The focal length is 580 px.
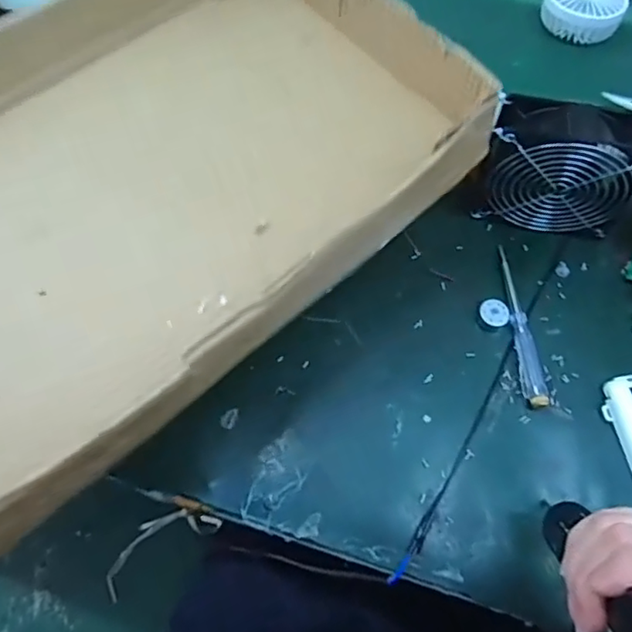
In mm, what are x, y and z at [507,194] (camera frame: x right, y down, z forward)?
(162, -103, 467)

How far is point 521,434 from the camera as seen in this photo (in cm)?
44.0

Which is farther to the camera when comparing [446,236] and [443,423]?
[446,236]

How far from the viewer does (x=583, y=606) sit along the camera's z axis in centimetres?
28.6

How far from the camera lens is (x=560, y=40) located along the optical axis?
602 millimetres

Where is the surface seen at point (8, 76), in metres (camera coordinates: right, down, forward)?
(-0.240, -0.189, 0.443)

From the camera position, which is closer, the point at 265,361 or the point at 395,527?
the point at 395,527

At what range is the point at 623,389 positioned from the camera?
1.419 feet

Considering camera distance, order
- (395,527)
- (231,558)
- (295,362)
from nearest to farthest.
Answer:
1. (395,527)
2. (295,362)
3. (231,558)

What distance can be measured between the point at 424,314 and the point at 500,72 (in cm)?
31.9

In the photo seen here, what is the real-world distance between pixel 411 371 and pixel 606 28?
449 mm

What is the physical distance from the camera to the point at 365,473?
1.423 feet

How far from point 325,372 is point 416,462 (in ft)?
0.310

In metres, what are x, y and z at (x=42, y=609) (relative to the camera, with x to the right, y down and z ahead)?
(-0.445, 0.471, 1.055)

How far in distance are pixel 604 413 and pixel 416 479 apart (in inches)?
5.94

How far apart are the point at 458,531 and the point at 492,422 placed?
8.1cm

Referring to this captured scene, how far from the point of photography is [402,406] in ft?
1.481

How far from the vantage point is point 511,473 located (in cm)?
42.8

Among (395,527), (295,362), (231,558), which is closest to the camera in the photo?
(395,527)

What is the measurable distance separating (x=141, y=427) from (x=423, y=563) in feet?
0.703

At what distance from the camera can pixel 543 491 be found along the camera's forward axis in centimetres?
42.2

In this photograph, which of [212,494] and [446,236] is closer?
[212,494]

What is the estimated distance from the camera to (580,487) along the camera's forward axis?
42.1cm
